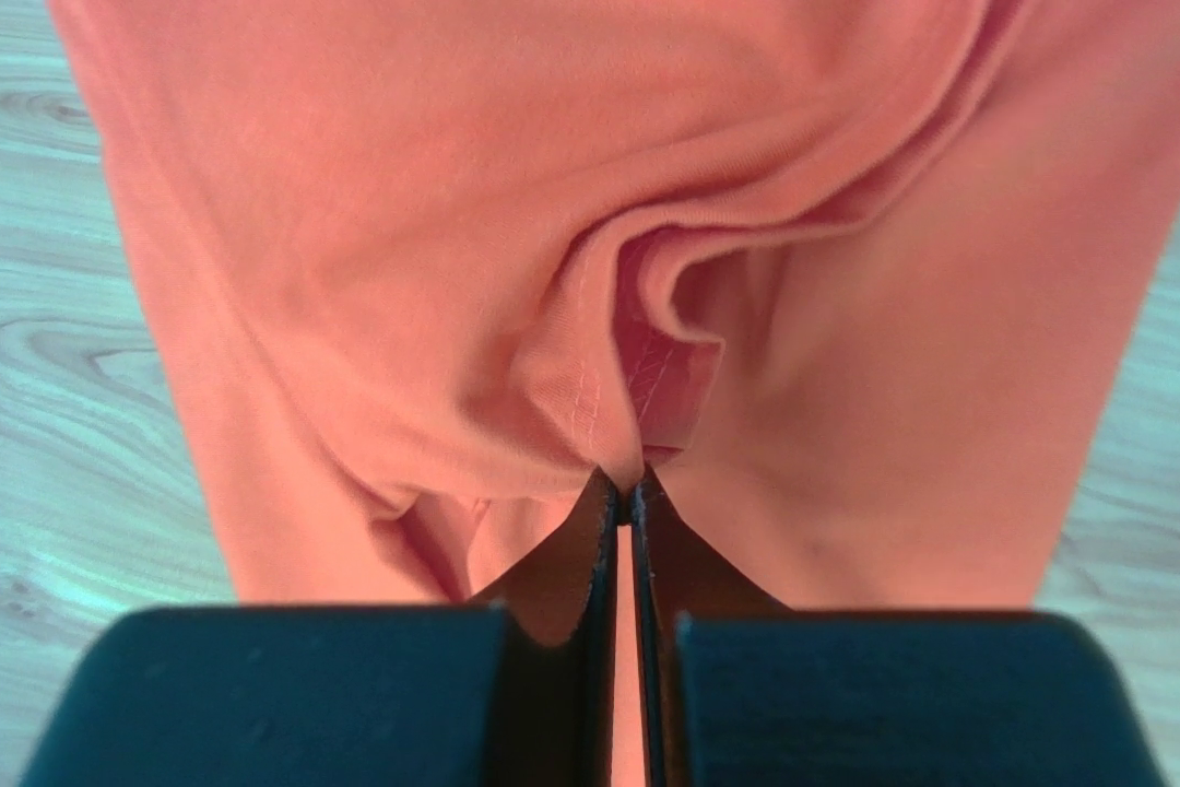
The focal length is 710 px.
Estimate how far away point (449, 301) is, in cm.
14.5
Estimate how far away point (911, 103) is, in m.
0.12
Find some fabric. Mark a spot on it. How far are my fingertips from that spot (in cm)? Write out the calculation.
Where the fingertips would meet: pixel (629, 472), depth ~ 14.9 cm
Fabric: pixel (741, 242), depth ~ 13.5 cm
Forward = object depth - fingertip depth = 13.5 - 14.9 = -1.4 cm
Right of the fingertips ~ 2.1 cm
Down from the fingertips ~ -4.6 cm
Straight-line distance = sqrt(forward**2 + right**2 + down**2) = sqrt((-1.4)**2 + 2.1**2 + (-4.6)**2) = 5.2 cm
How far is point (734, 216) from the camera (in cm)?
13.3
